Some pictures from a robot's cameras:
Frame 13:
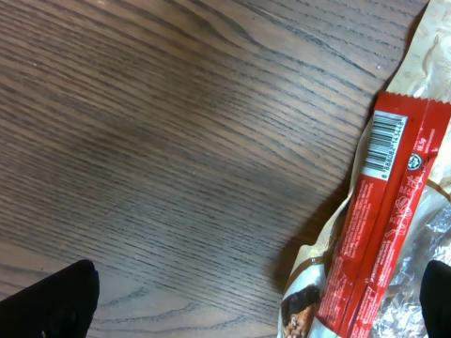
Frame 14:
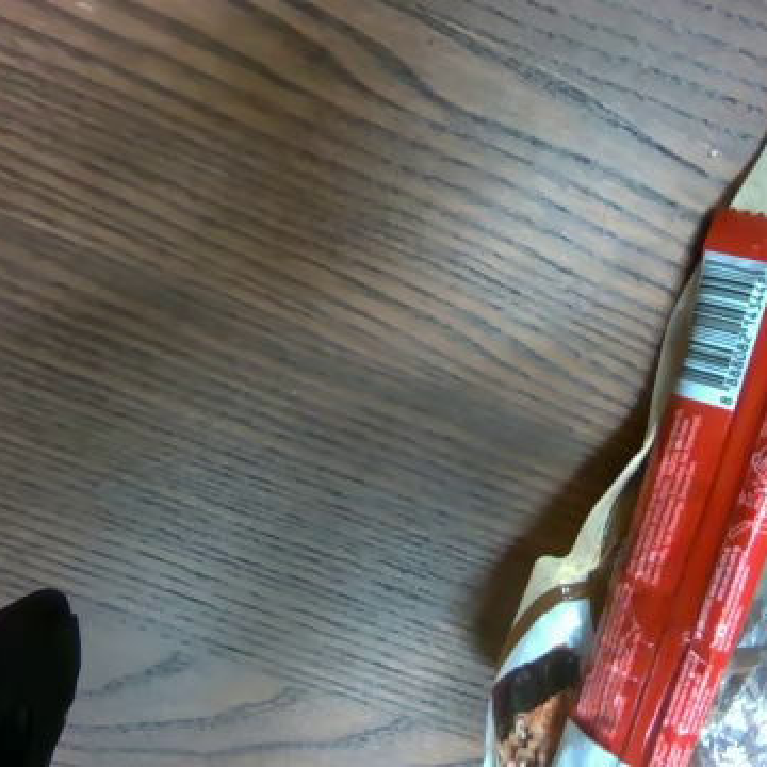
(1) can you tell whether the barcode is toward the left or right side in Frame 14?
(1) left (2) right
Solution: 2
